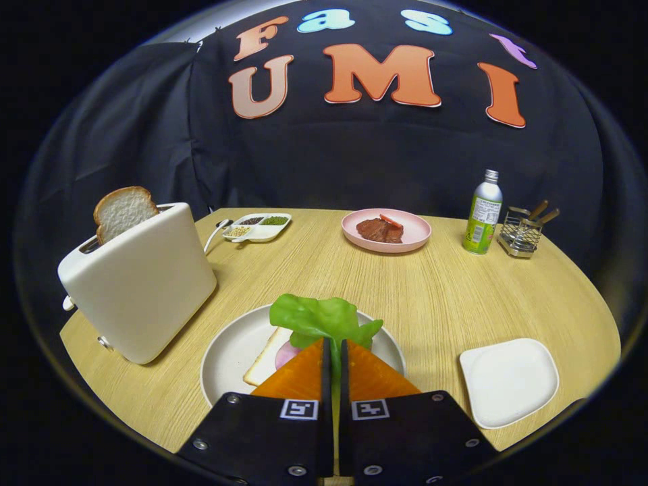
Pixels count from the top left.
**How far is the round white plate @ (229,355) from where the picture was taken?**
18.9 centimetres.

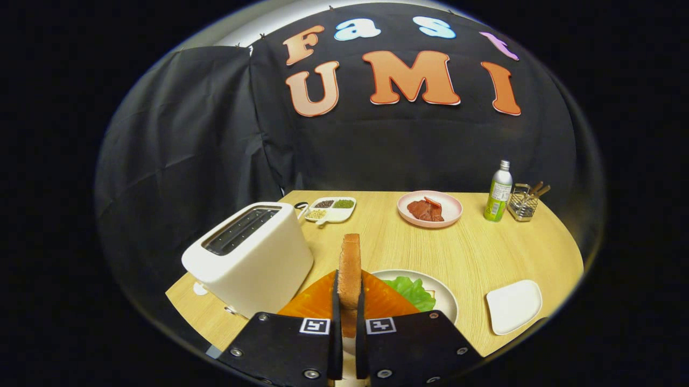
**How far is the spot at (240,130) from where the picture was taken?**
78.2 centimetres.

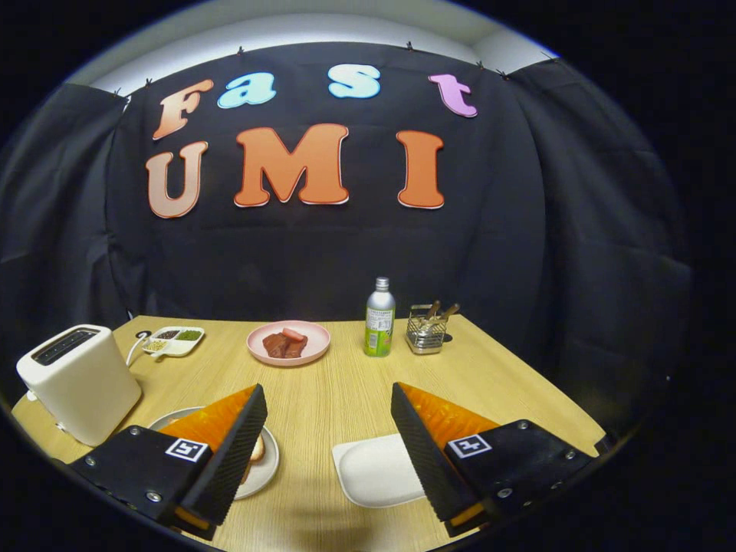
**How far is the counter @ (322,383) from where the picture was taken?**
42.5 centimetres.

